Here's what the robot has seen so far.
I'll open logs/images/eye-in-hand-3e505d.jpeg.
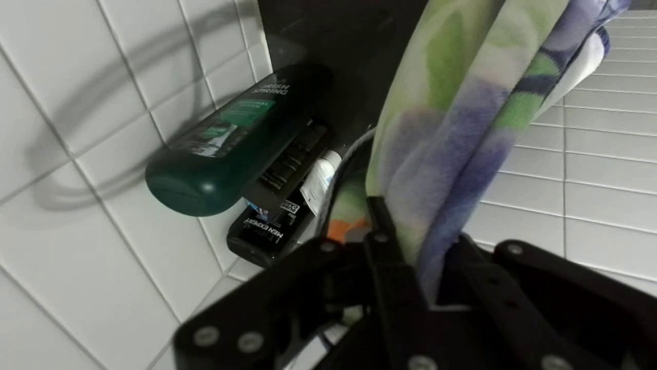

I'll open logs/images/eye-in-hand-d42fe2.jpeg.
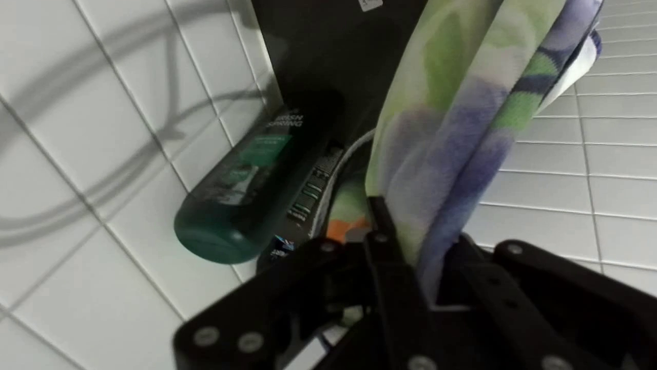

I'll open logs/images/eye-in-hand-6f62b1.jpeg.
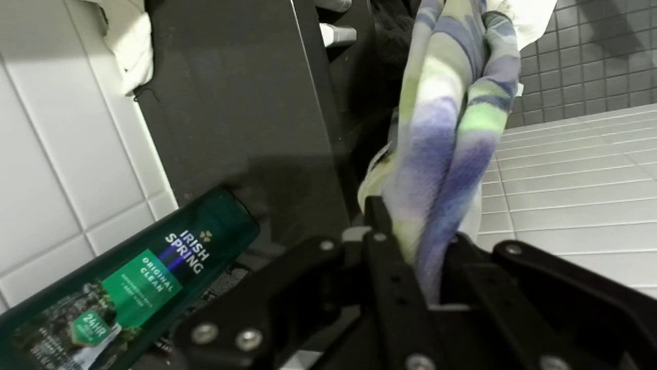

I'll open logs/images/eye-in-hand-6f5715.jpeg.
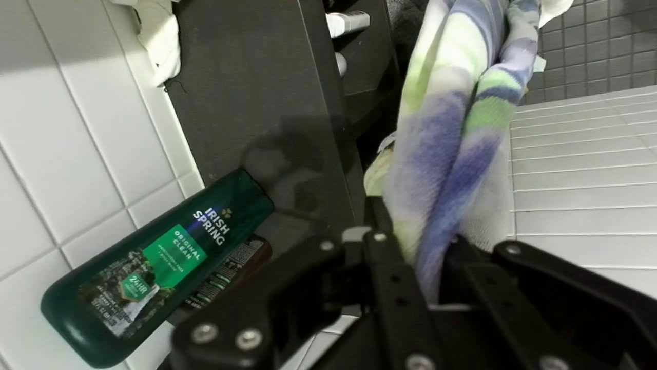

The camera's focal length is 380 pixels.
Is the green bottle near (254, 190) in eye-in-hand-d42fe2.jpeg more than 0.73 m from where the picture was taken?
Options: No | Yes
No
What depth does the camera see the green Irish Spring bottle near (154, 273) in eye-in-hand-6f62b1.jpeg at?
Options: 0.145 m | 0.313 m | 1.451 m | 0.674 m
0.313 m
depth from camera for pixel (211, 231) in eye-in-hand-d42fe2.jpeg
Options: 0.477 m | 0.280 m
0.280 m
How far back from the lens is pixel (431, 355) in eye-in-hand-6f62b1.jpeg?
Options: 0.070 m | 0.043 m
0.070 m
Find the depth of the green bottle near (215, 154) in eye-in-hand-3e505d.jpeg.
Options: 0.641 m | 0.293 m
0.293 m
